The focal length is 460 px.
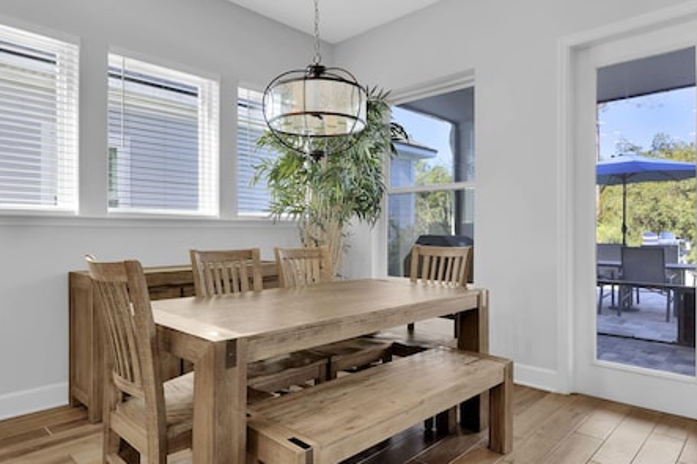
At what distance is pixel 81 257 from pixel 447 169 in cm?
299

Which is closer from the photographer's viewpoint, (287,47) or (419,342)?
(419,342)

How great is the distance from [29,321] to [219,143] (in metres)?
1.89

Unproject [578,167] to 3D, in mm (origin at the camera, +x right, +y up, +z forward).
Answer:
(1587, 449, 3354)

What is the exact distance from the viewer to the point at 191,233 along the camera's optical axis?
11.7 ft

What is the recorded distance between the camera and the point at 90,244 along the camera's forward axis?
9.86 ft

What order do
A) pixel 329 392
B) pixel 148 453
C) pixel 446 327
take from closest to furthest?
pixel 148 453 < pixel 329 392 < pixel 446 327

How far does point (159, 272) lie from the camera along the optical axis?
2.90 meters

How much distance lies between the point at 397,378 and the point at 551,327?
1.69 meters

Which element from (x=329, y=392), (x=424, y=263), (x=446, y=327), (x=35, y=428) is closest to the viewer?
(x=329, y=392)

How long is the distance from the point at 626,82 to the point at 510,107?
2.39ft

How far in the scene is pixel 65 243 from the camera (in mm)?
2893

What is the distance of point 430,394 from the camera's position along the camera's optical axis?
77.2 inches

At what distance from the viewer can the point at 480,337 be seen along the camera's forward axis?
2700 mm

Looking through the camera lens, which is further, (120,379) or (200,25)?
(200,25)

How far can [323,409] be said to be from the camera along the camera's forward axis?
1747 mm

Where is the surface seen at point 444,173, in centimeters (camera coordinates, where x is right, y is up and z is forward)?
(84, 52, 419)

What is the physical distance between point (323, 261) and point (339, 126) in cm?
113

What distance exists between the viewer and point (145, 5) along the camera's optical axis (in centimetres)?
332

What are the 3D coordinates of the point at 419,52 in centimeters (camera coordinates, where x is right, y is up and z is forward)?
(61, 158, 416)

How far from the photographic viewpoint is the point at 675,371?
9.81 ft

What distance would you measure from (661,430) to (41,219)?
3.86m

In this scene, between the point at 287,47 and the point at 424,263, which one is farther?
the point at 287,47
